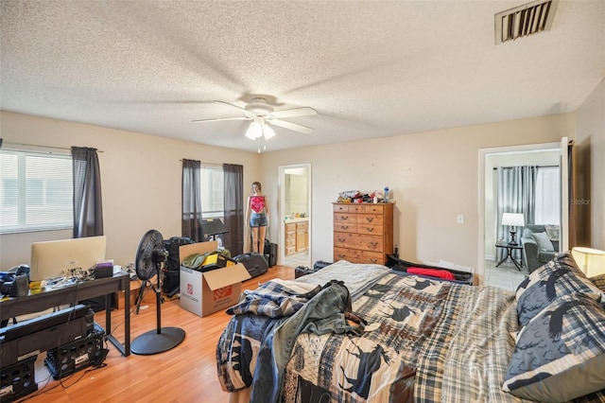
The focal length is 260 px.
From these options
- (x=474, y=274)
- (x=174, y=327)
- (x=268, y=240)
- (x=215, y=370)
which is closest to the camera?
(x=215, y=370)

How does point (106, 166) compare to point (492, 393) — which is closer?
point (492, 393)

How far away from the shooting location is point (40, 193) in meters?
3.13

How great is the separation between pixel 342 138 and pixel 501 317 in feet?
10.6

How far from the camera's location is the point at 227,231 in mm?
4715

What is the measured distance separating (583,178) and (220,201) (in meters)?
5.14

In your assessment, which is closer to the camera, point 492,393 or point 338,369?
point 492,393

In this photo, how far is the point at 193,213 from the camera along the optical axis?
4578 mm

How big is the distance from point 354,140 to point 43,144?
4244 millimetres

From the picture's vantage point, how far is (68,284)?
6.75ft

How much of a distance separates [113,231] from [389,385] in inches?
158

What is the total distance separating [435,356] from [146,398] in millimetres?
1956

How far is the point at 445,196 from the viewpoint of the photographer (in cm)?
370

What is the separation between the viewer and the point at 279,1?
1.27 metres

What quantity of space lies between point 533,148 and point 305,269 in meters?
3.31

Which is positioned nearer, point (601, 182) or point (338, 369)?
point (338, 369)

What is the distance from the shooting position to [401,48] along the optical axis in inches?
65.3

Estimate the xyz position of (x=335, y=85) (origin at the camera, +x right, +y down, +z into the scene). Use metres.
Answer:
(0.28, -0.99, 2.22)

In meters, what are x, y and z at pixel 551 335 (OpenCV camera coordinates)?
(1.05, 0.57, 1.10)

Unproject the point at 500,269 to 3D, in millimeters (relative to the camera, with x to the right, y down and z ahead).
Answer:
(3784, 1291, 4953)

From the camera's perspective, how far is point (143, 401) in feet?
5.97

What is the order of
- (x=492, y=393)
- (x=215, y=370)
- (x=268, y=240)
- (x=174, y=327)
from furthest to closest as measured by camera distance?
(x=268, y=240) → (x=174, y=327) → (x=215, y=370) → (x=492, y=393)

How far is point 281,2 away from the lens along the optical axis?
128cm
